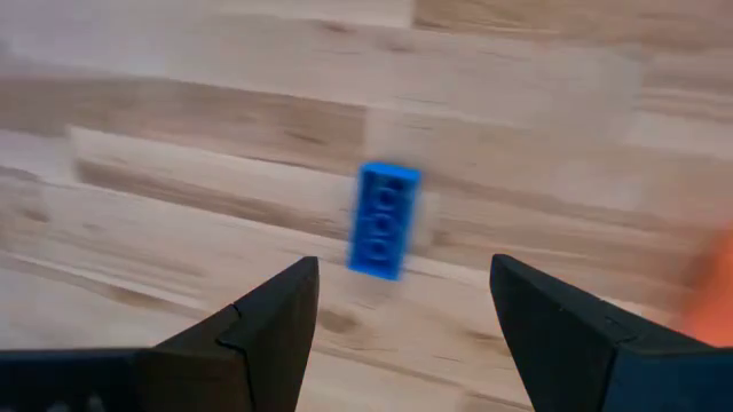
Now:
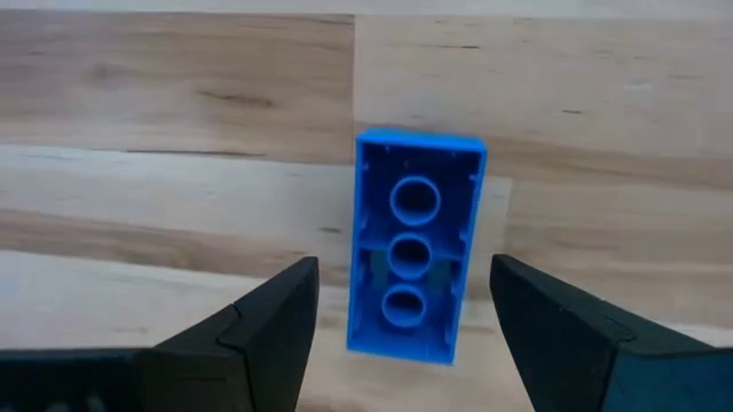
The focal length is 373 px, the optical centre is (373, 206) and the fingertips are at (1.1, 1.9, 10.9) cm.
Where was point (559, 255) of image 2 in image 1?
[460, 235]
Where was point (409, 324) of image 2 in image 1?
[380, 259]
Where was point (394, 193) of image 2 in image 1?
[374, 194]
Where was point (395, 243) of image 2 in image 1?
[373, 217]
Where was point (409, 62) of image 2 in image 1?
[394, 131]
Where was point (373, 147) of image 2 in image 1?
[370, 172]
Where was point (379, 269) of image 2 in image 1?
[365, 230]
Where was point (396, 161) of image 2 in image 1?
[378, 179]
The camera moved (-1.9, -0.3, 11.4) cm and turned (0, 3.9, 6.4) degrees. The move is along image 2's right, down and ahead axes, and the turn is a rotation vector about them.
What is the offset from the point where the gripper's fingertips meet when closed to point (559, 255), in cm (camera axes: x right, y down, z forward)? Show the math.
Match in image 1: (460, 235)
Lens distortion: small
Without the rotation = (460, 235) rotated by (0, -3.9, -6.4) degrees = (436, 226)
Shift in x = 436 - 559 = -123 px
Pixels from centre = 436 - 373 = 63 px
Depth = (focal length × move right - pixels from centre × move ahead) / shift = (373 × (-1.9) - 63 × 11.4) / (-123) = (-708.7 - 718.2) / (-123) = -1426.9 / (-123) = 11.6 cm
Right of the camera = (x - centre x) × depth / focal length = (559 - 373) × 11.6 / 373 = 5.8 cm
Down from the camera = (y - centre y) × depth / focal length = (255 - 206) × 11.6 / 373 = 1.5 cm
From the fingertips = (right, down, depth) - fingertips = (5.8, 1.5, 11.6) - (1.1, 1.9, 10.9) = (4.7, -0.4, 0.7) cm
If I closed now, would that point be between the fingertips? maybe
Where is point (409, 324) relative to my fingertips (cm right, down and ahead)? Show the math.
Match in image 1: (380, 259)
Lens distortion: small
Without the rotation = (380, 259) rotated by (0, -3.9, -6.4) degrees = (361, 259)
Shift in y = 259 - 324 = -65 px
Pixels from centre = 259 - 206 = 53 px
Depth = (focal length × move down - pixels from centre × move ahead) / shift = (373 × (-0.3) - 53 × 11.4) / (-65) = (-111.9 - 604.2) / (-65) = -716.1 / (-65) = 11.0 cm
Right of the camera = (x - centre x) × depth / focal length = (409 - 373) × 11.0 / 373 = 1.1 cm
Down from the camera = (y - centre y) × depth / focal length = (324 - 206) × 11.0 / 373 = 3.5 cm
From the fingertips = (right, down, depth) - fingertips = (1.1, 3.5, 11.0) - (1.1, 1.9, 10.9) = (0.0, 1.6, 0.1) cm
If I closed now, would that point be between the fingertips? maybe
